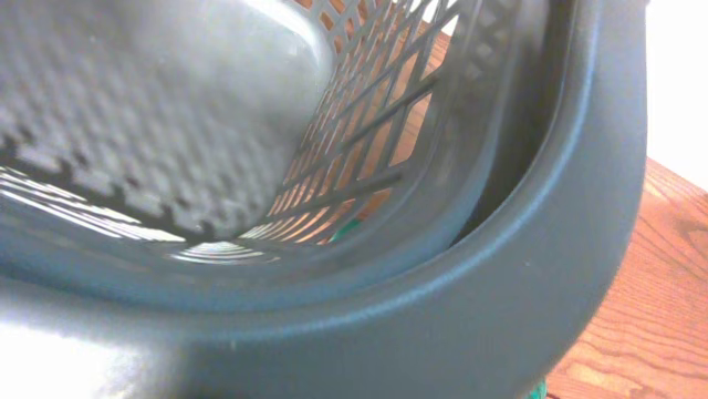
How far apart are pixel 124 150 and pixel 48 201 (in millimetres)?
58

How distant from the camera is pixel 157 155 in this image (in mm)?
270

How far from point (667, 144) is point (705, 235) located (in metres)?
0.164

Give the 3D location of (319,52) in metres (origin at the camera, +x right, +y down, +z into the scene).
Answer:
(-0.030, -0.137, 0.338)

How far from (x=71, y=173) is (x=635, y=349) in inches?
24.52

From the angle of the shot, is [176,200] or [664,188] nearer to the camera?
[176,200]

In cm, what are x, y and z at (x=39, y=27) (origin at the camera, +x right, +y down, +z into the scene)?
(-22.9, -12.5, 26.1)

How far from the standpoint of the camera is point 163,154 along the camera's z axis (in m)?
0.272

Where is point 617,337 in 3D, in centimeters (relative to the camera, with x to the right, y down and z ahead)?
(33.2, 17.3, 44.1)

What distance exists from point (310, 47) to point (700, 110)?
0.506m

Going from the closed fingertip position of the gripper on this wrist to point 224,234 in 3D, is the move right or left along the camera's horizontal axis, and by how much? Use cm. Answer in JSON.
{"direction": "left", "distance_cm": 9.7}

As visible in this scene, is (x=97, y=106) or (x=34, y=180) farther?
(x=97, y=106)

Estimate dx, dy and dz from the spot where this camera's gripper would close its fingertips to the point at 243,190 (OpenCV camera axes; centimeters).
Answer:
(-8.5, -4.1, 19.2)

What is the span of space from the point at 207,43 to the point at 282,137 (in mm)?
102

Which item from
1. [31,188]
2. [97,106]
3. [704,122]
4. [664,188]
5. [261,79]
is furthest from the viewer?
[664,188]

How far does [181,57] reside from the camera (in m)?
0.293

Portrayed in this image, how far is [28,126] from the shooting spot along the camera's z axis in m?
0.246

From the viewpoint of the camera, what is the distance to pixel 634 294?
47.0cm

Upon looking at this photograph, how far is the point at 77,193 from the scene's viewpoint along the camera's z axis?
24.7 cm

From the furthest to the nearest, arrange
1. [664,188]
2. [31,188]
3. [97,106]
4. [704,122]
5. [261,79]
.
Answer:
1. [664,188]
2. [704,122]
3. [261,79]
4. [97,106]
5. [31,188]

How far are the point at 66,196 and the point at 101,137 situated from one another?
4.7 centimetres

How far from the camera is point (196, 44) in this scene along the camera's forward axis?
0.982 ft

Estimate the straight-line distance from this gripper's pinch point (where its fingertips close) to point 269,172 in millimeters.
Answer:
220

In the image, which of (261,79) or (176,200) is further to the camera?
(261,79)

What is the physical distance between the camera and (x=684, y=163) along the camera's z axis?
55.1 centimetres

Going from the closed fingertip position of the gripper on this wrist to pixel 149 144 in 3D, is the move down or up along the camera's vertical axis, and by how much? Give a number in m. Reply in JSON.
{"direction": "up", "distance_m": 0.075}

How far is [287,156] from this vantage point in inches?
12.04
